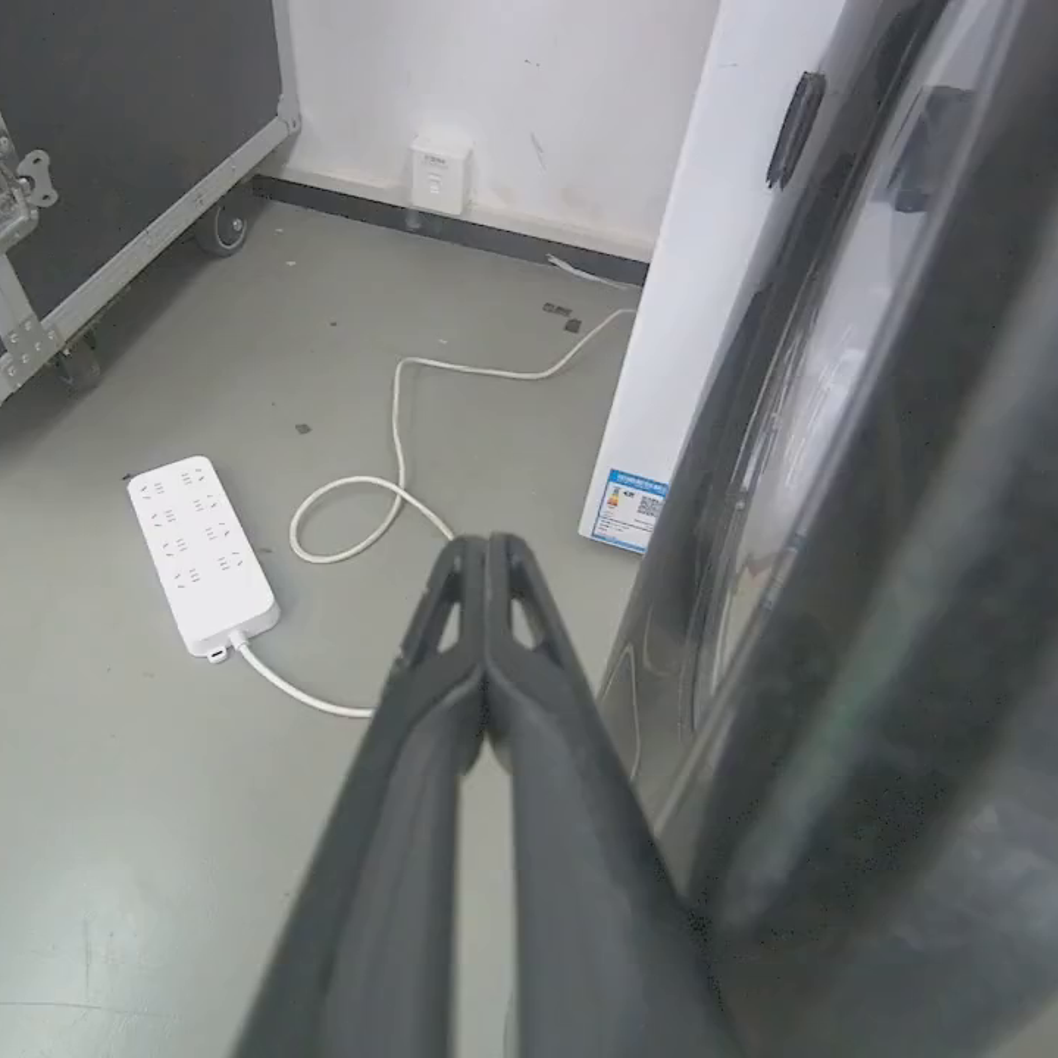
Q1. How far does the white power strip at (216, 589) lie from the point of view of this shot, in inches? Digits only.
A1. 28.2

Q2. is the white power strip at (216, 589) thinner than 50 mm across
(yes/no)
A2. no

